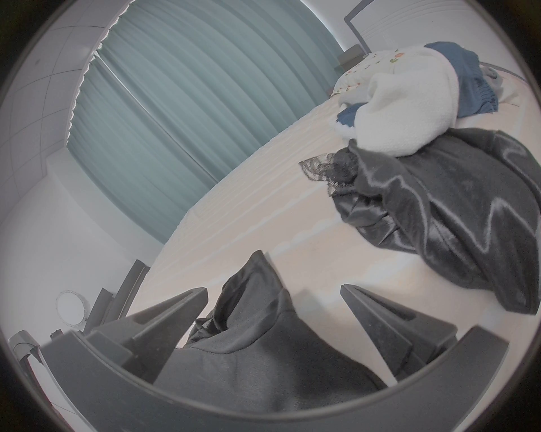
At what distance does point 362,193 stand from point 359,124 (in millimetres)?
71

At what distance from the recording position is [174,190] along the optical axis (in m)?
1.529

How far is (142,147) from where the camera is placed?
1182mm

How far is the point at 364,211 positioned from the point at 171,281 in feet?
1.649

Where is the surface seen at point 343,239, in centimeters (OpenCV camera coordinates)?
(7.2, 2.3, 13.3)

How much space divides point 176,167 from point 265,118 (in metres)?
1.036

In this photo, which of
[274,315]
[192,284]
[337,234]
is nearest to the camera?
[274,315]

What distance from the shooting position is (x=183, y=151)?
1.261 m

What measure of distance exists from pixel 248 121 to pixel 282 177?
1.107m

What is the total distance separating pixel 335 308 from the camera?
96 mm

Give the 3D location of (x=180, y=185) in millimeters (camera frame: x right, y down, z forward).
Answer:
(-1023, -345, 1494)

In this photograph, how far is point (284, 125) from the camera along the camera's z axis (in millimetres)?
1159

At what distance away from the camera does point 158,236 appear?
201.5 centimetres

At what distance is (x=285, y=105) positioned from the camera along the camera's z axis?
41.56 inches

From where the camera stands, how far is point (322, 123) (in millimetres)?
431

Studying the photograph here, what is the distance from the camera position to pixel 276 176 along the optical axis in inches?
14.24

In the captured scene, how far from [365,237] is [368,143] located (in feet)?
0.269

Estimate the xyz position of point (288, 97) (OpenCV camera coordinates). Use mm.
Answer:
(157, -994, 1017)

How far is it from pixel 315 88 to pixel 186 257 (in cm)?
148.8

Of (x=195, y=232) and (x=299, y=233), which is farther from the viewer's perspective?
(x=195, y=232)

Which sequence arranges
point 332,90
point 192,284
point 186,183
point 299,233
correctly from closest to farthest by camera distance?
1. point 299,233
2. point 192,284
3. point 332,90
4. point 186,183

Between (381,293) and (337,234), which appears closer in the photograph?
(381,293)

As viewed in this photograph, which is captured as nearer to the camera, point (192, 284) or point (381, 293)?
point (381, 293)
